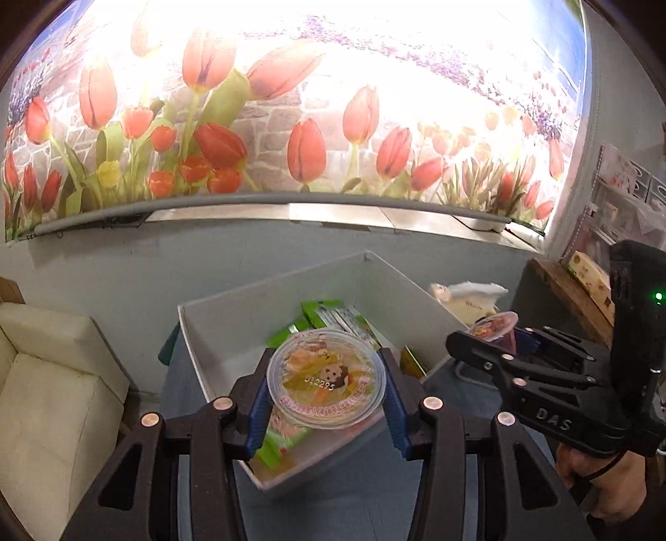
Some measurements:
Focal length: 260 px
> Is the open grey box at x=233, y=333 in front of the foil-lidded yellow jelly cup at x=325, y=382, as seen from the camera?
No
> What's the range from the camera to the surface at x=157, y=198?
319 mm
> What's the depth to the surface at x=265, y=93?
272 mm
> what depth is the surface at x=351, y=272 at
398 mm
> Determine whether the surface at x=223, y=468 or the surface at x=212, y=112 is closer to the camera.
The surface at x=223, y=468
